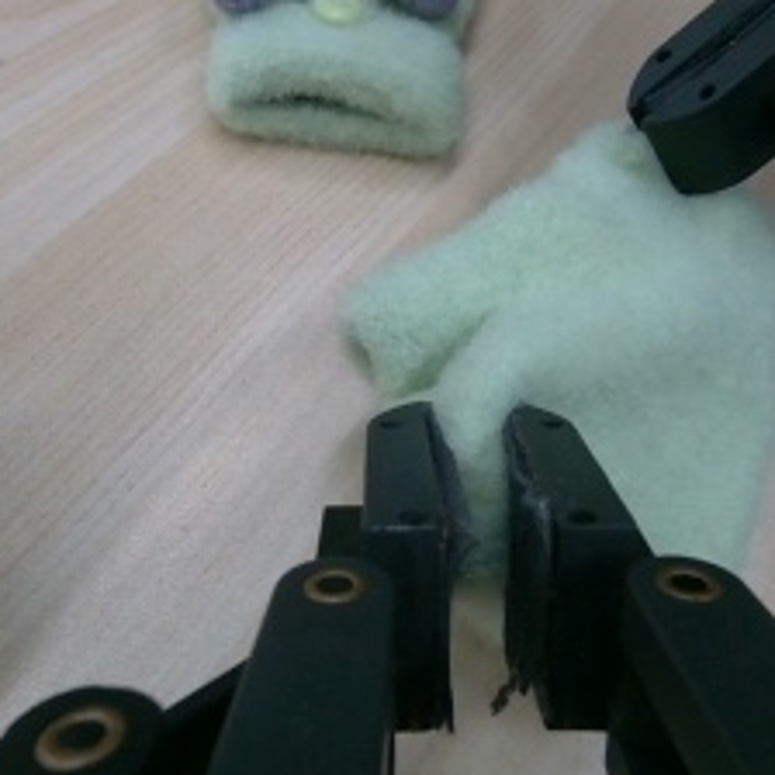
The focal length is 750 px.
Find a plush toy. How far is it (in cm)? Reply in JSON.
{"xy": [337, 67], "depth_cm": 16.4}
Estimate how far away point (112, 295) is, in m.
0.150
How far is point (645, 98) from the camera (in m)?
0.148
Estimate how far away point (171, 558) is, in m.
0.128
